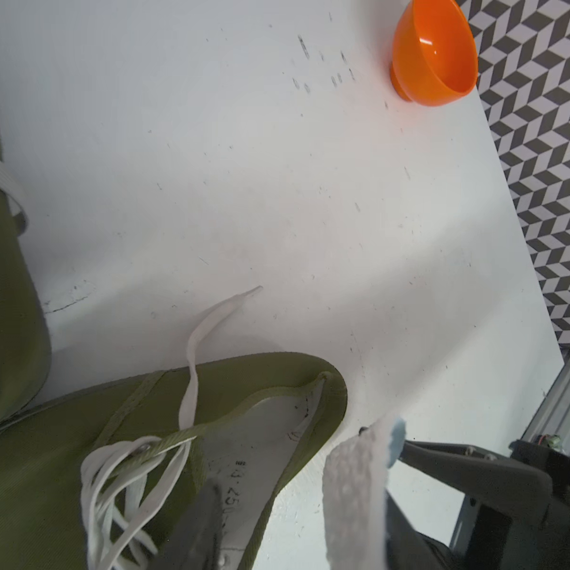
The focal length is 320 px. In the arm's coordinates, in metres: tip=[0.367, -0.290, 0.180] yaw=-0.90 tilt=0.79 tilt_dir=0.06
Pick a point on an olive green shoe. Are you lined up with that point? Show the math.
Olive green shoe: at (29, 470)
Where the gripper would land if it went straight down: (170, 413)
Offset right in the image ≈ -0.069 m
Offset up in the image ≈ -0.022 m
Image right, in the arm's axes = (cos(yaw), sin(yaw)) = (cos(-0.90), sin(-0.90)) = (0.622, -0.783)
Image up, in the arm's axes = (-sin(yaw), cos(yaw)) = (0.783, 0.622)
Move = offset right × image right + offset up × image up = -0.069 × (0.622, -0.783) + (-0.022) × (0.783, 0.622) = (-0.060, 0.040) m
Goal = tip + move = (0.367, -0.290) + (-0.060, 0.040) = (0.307, -0.250) m
Length of the move = √((-0.060)² + 0.040²) = 0.072 m
Lined up (within 0.02 m)? 0.072 ≥ 0.02, so no
